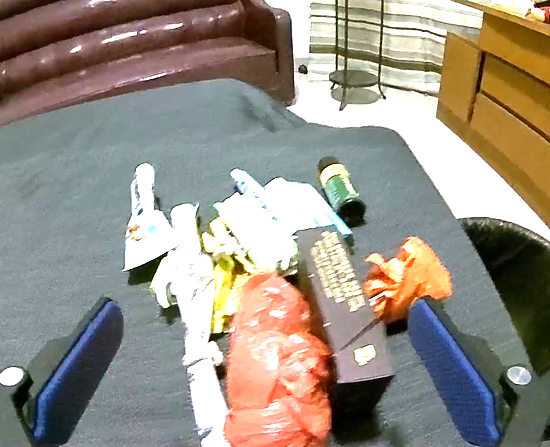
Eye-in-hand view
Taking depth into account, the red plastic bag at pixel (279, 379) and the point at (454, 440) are 8.8 centimetres apart.
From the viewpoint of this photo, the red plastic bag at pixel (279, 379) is 10.7 centimetres away.
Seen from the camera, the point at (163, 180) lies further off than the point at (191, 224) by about 6.9 centimetres.
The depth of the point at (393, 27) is 175.4 centimetres.
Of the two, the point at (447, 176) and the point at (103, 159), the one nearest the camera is the point at (103, 159).
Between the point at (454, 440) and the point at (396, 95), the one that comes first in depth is the point at (454, 440).
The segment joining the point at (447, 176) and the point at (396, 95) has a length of 89.2 centimetres.
